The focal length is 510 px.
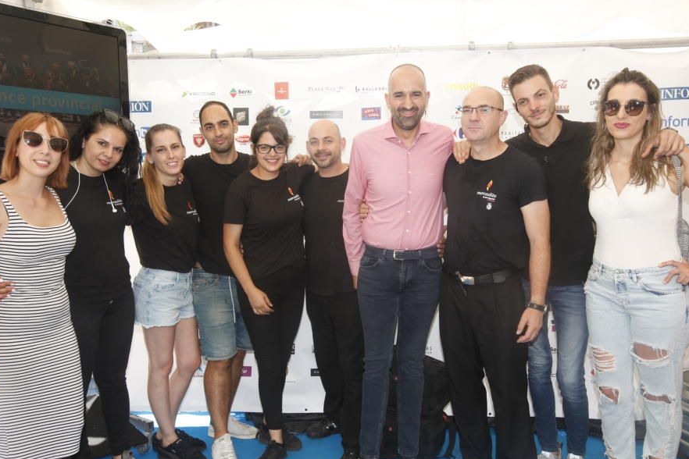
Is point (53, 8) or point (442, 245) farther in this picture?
point (53, 8)

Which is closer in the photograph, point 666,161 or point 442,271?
point 666,161

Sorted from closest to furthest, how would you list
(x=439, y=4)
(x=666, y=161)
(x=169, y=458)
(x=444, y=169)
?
(x=666, y=161) → (x=444, y=169) → (x=169, y=458) → (x=439, y=4)

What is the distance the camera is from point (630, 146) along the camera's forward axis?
2108 mm

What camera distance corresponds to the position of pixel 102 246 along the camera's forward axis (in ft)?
7.92

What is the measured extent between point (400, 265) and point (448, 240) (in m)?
0.25

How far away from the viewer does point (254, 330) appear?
108 inches

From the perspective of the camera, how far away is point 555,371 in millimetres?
3437

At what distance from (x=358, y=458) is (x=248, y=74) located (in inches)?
99.3

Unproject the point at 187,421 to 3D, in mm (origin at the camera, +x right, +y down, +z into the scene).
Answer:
(-1073, 1321, 3532)

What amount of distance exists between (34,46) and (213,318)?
5.50 feet

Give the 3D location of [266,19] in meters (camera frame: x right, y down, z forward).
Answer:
(-0.58, -1.56, 3.89)

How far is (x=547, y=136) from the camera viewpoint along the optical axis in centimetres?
242

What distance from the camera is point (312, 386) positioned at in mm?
3579

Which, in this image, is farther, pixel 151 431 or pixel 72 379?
pixel 151 431

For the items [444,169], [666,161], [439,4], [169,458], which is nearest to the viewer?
[666,161]

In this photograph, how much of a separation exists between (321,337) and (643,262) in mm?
1670

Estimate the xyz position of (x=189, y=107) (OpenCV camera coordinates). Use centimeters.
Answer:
(-107, -84, 361)

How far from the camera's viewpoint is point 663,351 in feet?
6.58

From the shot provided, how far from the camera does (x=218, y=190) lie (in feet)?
9.41

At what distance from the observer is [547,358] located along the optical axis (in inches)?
99.5

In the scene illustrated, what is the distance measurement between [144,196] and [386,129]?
1.25 m

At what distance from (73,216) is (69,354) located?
0.61m
